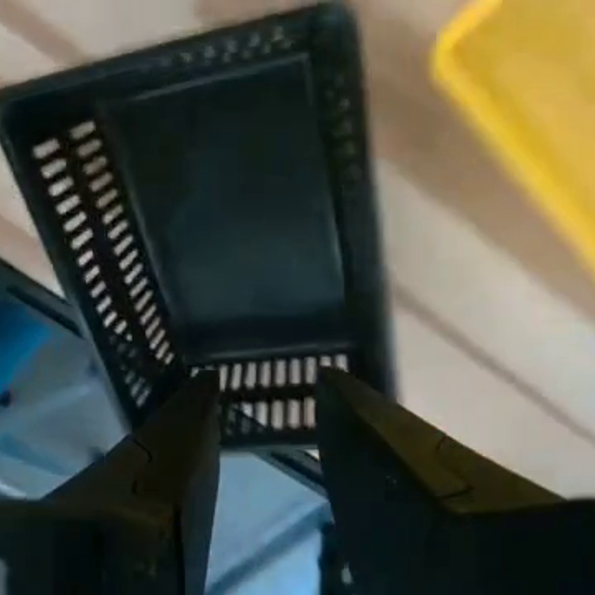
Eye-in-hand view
### Which direction, right or left, would a camera pan that heads toward the black basket at pixel (184, 146)?
left

### If the black basket at pixel (184, 146) were pushed directly toward the centre of the photo, which way would it move in the image, left or right?
right

